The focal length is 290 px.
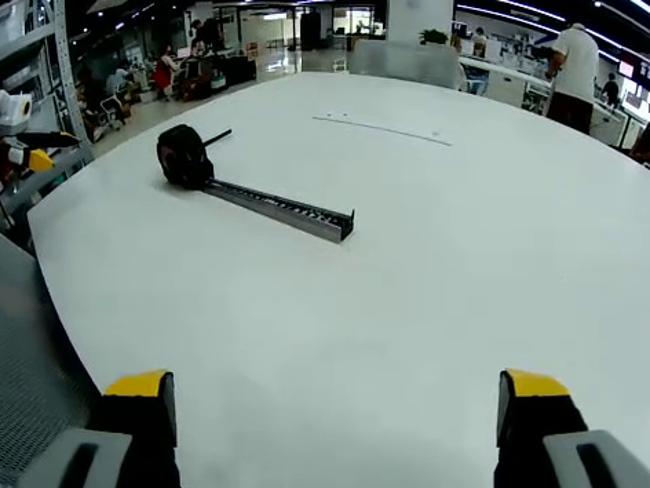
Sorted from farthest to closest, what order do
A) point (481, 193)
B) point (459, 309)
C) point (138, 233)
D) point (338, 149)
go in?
point (338, 149) → point (481, 193) → point (138, 233) → point (459, 309)

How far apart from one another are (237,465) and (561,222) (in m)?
0.441

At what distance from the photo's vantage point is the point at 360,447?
144 mm

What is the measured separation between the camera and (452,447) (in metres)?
0.136

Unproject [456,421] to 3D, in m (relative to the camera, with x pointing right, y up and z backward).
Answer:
(0.084, -0.116, -0.150)

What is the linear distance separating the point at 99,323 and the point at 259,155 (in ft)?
1.125

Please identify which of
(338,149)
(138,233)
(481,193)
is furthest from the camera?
(338,149)

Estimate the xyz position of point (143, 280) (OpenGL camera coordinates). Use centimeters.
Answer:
(-18.3, -3.7, -25.1)

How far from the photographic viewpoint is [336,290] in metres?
0.240

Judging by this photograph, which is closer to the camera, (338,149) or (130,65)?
(338,149)

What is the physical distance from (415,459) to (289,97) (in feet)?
2.785

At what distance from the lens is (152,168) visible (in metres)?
0.451

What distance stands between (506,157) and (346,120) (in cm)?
32.8

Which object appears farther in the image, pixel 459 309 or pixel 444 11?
pixel 444 11

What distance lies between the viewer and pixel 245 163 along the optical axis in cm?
42.7

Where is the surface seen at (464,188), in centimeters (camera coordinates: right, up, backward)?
(19.0, 7.6, -35.7)

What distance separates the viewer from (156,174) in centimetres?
42.8

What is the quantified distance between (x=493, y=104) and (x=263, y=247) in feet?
3.100

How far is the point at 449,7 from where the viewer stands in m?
3.912

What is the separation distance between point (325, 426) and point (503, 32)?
269.38 inches

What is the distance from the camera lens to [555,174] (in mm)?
407

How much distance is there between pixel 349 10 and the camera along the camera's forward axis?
15.291 ft

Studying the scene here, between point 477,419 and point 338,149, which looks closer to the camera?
point 477,419
